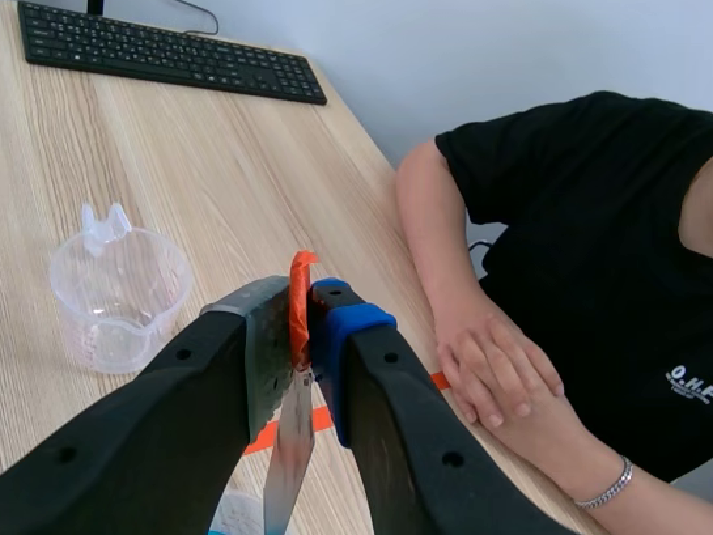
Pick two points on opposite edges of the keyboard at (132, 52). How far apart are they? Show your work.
True span ≈ 40.8 cm
Edge pixels: (21, 31), (321, 88)
Span in the image = √((321 - 21)² + (88 - 31)²) = 305 px
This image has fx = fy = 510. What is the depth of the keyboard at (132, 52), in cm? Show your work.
Depth = focal length × true span / span in the image = 510 × 40.8 / 305 = 68.2 cm
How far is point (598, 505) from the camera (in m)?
0.479
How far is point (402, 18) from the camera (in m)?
0.815
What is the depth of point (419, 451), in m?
0.068
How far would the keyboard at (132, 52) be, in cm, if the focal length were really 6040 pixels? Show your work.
Depth = focal length × true span / span in the image = 6040 × 40.8 / 305 = 808.0 cm
